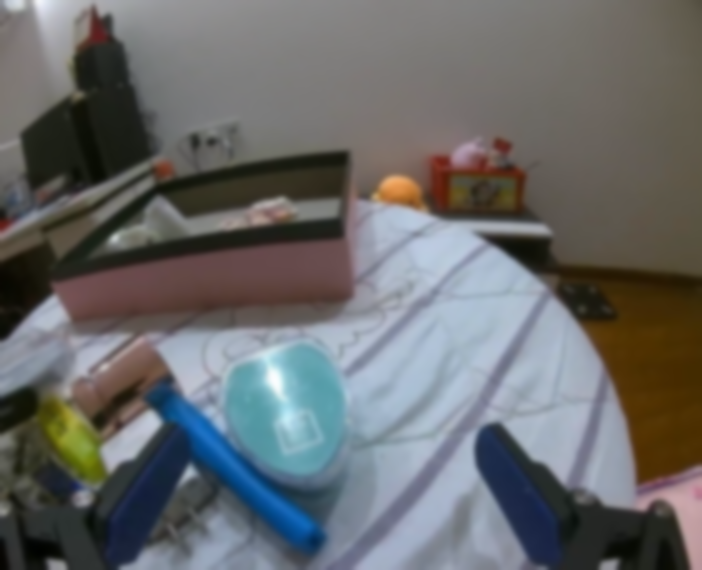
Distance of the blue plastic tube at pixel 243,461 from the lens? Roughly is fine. 0.11 m
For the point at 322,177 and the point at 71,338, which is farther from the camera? the point at 322,177
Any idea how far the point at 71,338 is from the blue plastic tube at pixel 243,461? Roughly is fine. 0.23 m
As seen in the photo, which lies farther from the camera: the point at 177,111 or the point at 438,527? the point at 177,111
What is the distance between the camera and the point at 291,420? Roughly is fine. 0.12 m
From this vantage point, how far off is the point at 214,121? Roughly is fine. 1.19 m
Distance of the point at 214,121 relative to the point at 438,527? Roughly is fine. 1.45 m
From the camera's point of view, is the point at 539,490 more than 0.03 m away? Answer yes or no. yes
